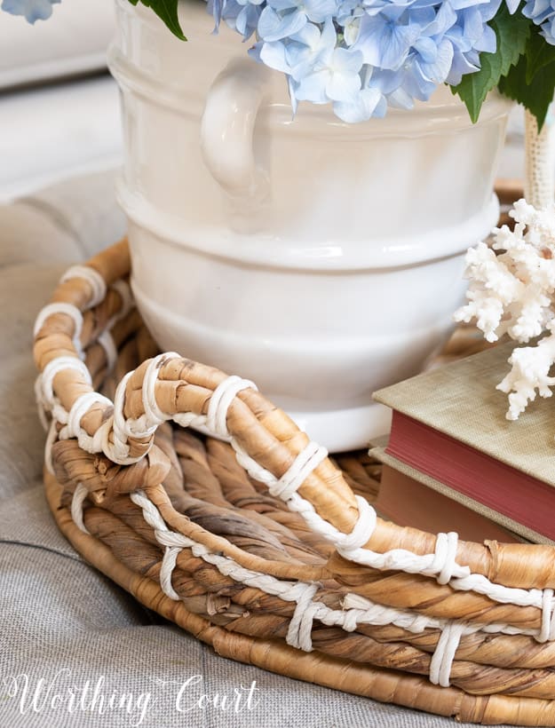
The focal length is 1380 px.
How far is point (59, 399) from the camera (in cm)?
80.8
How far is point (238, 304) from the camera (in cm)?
83.0
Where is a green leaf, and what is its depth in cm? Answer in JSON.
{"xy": [495, 61], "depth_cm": 71.9}
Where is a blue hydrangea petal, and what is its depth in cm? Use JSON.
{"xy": [280, 24], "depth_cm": 66.0}
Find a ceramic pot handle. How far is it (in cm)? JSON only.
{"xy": [234, 130], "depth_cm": 72.2}
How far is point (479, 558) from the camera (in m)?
0.669
